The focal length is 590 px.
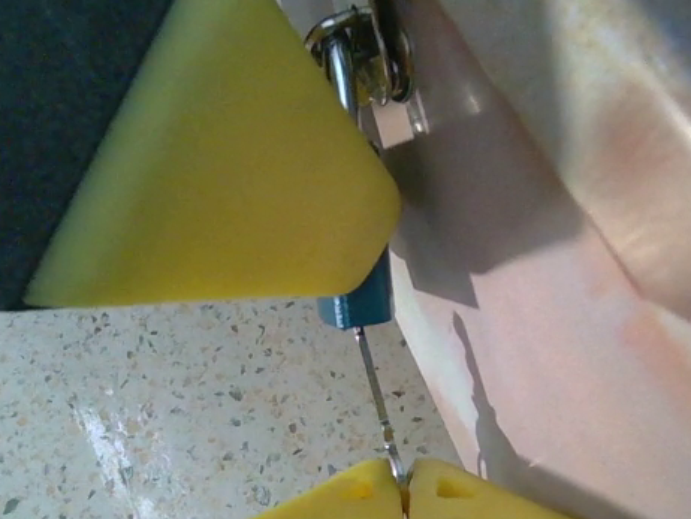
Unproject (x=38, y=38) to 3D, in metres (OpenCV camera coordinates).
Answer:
(-0.024, -0.017, 0.048)

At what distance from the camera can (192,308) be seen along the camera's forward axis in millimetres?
192

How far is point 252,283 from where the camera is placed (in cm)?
6.3

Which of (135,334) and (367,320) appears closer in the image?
(367,320)

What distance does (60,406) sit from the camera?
7.40 inches

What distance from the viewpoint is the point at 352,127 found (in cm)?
6.5

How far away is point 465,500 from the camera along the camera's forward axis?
7.5 centimetres

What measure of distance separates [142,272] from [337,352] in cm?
12.5

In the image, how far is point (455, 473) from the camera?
0.083 m

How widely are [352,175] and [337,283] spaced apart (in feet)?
0.045

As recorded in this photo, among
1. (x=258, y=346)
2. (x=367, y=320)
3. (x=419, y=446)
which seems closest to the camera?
(x=367, y=320)

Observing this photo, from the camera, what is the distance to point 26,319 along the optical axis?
0.667 ft

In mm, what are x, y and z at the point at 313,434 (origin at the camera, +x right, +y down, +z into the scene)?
(-9, 50, 168)

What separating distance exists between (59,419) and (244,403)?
0.060m

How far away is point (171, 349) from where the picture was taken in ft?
0.616

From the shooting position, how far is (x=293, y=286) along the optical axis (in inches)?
2.67

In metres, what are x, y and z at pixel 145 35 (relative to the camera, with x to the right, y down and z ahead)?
(-0.016, -0.018, 0.050)

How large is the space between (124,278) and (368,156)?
30mm

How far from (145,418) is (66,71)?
0.495 feet

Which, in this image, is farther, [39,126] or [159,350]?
[159,350]

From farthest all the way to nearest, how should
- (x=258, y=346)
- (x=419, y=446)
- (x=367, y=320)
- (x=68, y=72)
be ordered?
(x=258, y=346) > (x=419, y=446) > (x=367, y=320) > (x=68, y=72)

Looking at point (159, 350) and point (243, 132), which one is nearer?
point (243, 132)
